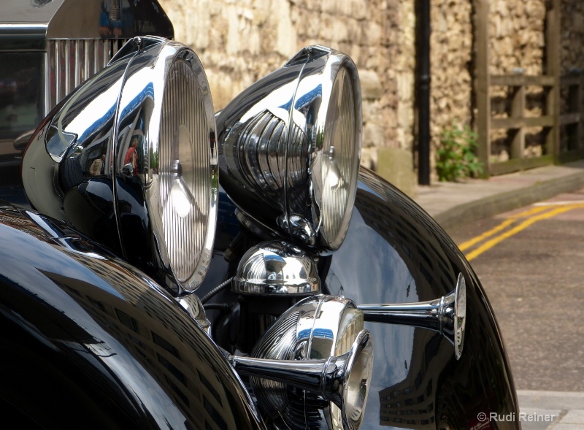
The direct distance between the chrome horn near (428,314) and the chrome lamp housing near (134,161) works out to 50 centimeters.
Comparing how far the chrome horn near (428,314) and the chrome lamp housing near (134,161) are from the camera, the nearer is the chrome lamp housing.
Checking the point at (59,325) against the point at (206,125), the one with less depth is the point at (59,325).
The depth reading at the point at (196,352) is 150 centimeters.
